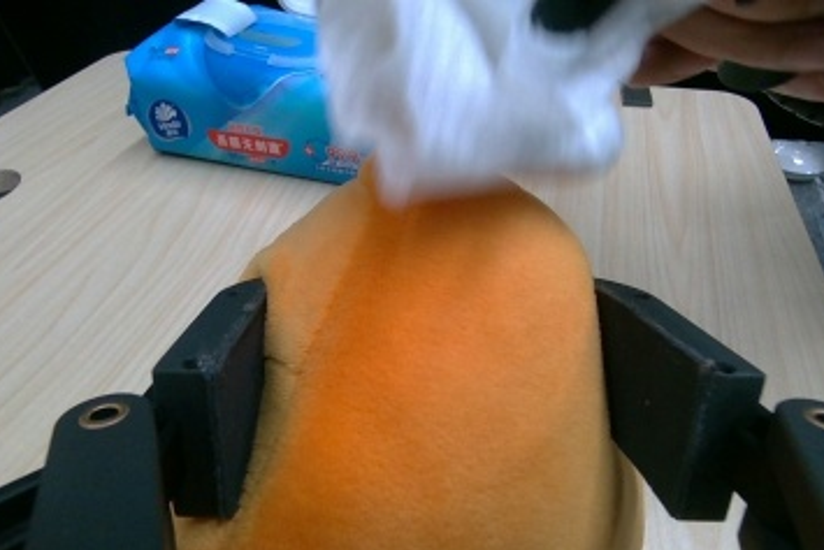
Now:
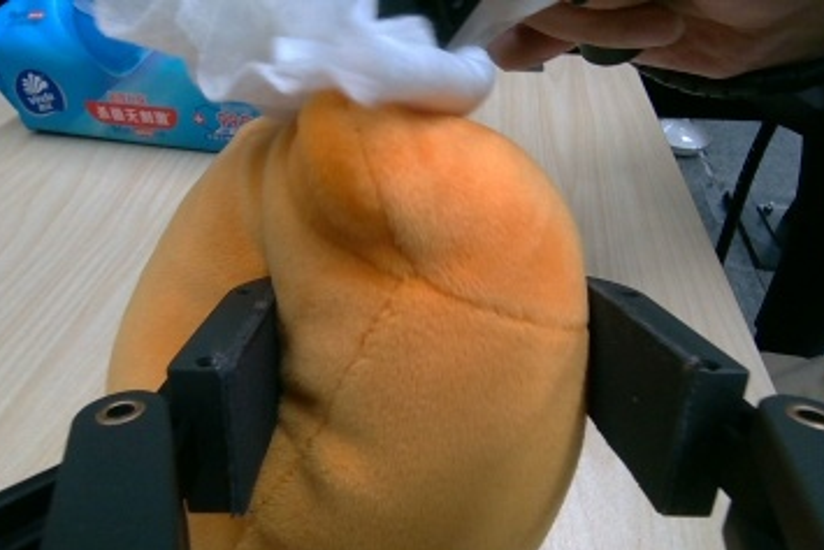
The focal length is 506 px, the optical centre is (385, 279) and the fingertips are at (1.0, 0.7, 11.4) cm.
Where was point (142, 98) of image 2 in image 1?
[259, 130]
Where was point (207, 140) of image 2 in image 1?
[314, 170]
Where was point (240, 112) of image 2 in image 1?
[349, 147]
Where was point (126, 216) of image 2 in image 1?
[238, 241]
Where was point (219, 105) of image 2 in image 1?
[330, 141]
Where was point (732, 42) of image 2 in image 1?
out of view
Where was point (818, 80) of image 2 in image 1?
out of view
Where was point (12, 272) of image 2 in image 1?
[140, 288]
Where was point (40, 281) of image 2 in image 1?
[164, 299]
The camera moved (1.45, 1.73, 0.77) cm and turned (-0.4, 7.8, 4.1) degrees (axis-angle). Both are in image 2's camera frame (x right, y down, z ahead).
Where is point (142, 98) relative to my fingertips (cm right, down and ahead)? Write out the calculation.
Same point in image 1: (259, 130)
Lens distortion: small
With the camera's turn undone = (259, 130) rotated by (0.4, -7.8, -4.1) degrees = (171, 132)
Parallax in y = 132 - 98 = 34 px
Pixels from centre = 132 - 279 = -147 px
Depth = (focal length · move down - pixels from centre · move ahead) / parallax = (506 · 1.73 - (-147) · 0.77) / 34 = (875.38 - (-113.19)) / 34 = 988.57 / 34 = 29.1 cm
Right of the camera ≈ -14.1 cm
Down from the camera ≈ -10.5 cm
Offset = (right, down, depth) - fingertips = (-14.1, -10.5, 29.1) - (1.0, 0.7, 11.4) = (-15.1, -11.2, 17.7) cm
Between the fingers? no
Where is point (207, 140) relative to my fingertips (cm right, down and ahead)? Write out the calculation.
Same point in image 1: (314, 170)
Lens distortion: small
With the camera's turn undone = (314, 170) rotated by (0.4, -7.8, -4.1) degrees = (234, 171)
Parallax in y = 171 - 140 = 31 px
Pixels from centre = 171 - 279 = -108 px
Depth = (focal length · move down - pixels from centre · move ahead) / parallax = (506 · 1.73 - (-108) · 0.77) / 31 = (875.38 - (-83.16)) / 31 = 958.54 / 31 = 30.9 cm
Right of the camera = (x - centre x) · depth / focal length = (207 - 385) · 30.9 / 506 = -10.9 cm
Down from the camera = (y - centre y) · depth / focal length = (140 - 279) · 30.9 / 506 = -8.5 cm
Offset = (right, down, depth) - fingertips = (-10.9, -8.5, 30.9) - (1.0, 0.7, 11.4) = (-11.9, -9.2, 19.5) cm
Between the fingers? no
